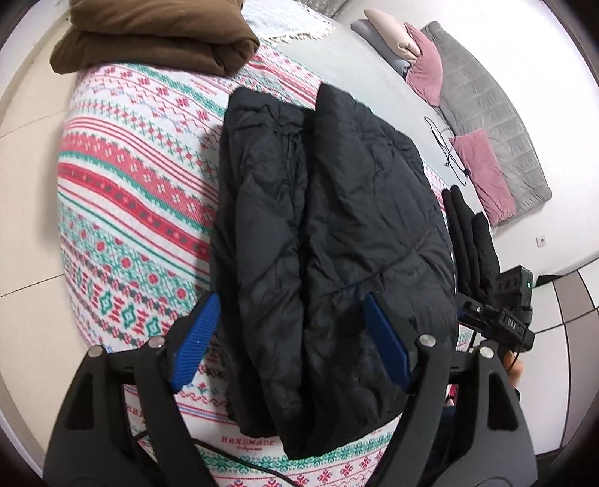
Give me the depth of the folded black puffer jacket @ x=330, y=224.
1: 14.0 centimeters
2: 8.2 centimeters
1
Can you tell how far point x=136, y=287 is from the camera?
1: 12.8 centimeters
2: 8.2 centimeters
1
Range to point x=140, y=335?
1: 24.4 centimeters
2: 11.9 centimeters
3: 5.8 centimeters
4: 50.1 centimeters
2
Could you check which is nearer to the camera, point x=485, y=242 or point x=340, y=307?
1: point x=485, y=242
2: point x=340, y=307
2
How far does the camera sit from point x=257, y=206?
1: 6.1 centimeters
2: 13.1 centimeters
2
How far is it from point x=477, y=333 over to the folded black puffer jacket @ x=330, y=224?
1: 24.2 centimeters
2: 35.1 centimeters
3: 50.9 centimeters
2
Say whether point x=477, y=333 sits closer to the lens than point x=303, y=416 does.
1: Yes
2: No
2
